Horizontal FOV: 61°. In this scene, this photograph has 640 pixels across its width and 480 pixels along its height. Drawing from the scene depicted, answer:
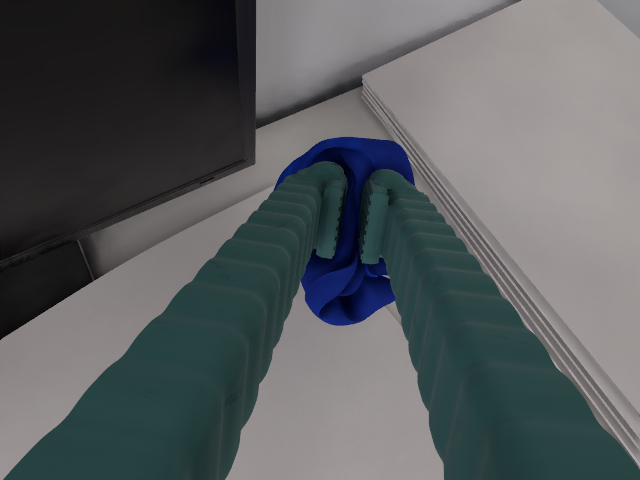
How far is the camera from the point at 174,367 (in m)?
0.099

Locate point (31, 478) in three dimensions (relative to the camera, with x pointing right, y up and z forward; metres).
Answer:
(-0.037, -0.031, 0.069)

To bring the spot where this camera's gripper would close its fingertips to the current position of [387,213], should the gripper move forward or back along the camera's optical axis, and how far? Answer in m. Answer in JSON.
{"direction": "back", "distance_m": 0.036}

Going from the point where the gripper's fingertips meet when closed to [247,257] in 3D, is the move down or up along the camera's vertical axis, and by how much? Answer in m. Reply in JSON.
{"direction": "down", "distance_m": 0.022}

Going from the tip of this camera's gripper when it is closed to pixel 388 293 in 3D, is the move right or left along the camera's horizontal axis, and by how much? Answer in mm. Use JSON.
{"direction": "right", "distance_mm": 22}

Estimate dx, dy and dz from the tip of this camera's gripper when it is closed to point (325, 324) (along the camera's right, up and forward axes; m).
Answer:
(-0.014, -0.081, 0.107)

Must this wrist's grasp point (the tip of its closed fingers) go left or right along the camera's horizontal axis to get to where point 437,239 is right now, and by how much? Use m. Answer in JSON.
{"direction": "right", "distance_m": 0.026}

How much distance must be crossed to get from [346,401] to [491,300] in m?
0.256

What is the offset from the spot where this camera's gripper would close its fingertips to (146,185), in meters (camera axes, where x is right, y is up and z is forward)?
(-0.135, 0.020, 0.062)

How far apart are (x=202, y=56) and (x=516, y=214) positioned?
286 millimetres

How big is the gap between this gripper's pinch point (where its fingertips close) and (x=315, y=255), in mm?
33

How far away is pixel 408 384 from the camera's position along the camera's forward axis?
1.300 feet

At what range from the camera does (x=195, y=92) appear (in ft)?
0.956

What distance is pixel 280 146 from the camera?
1.597 ft

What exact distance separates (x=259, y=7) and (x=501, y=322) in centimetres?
33.4

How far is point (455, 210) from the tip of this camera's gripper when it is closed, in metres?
0.181

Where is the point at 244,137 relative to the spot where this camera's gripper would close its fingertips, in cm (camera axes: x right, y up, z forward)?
(-6.9, 5.3, 6.5)

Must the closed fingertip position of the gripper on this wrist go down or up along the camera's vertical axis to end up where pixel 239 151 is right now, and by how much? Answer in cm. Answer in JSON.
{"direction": "up", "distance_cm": 4.7}

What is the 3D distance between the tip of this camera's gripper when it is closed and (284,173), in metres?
0.057

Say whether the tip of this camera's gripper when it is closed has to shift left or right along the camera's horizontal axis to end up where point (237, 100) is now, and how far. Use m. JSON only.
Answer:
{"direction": "left", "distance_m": 0.067}
